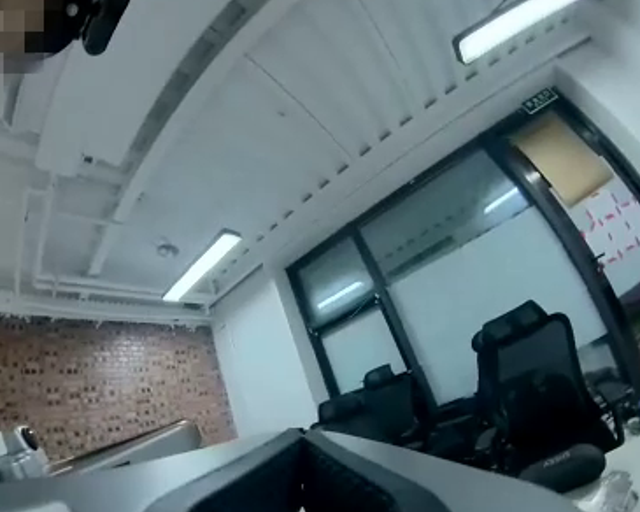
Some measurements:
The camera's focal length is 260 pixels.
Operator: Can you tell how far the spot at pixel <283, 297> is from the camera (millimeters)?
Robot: The spot at pixel <283, 297> sits about 2840 mm away.
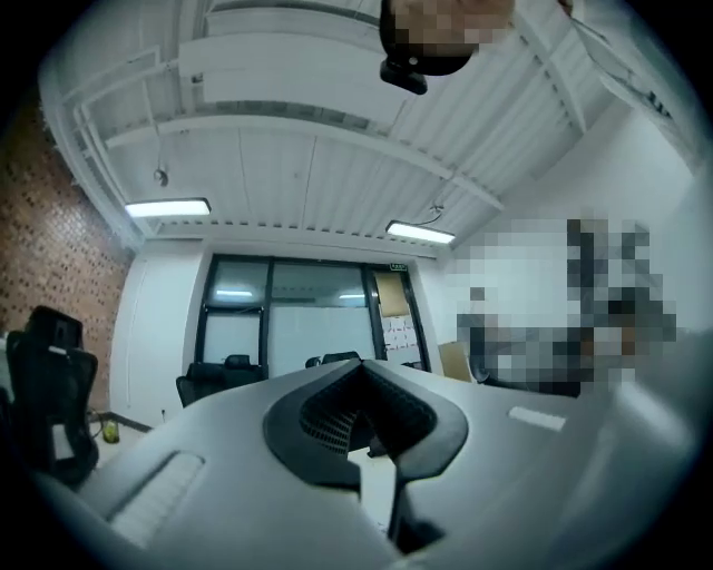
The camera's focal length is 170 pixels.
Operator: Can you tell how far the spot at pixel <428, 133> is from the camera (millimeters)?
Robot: The spot at pixel <428, 133> sits about 1301 mm away.
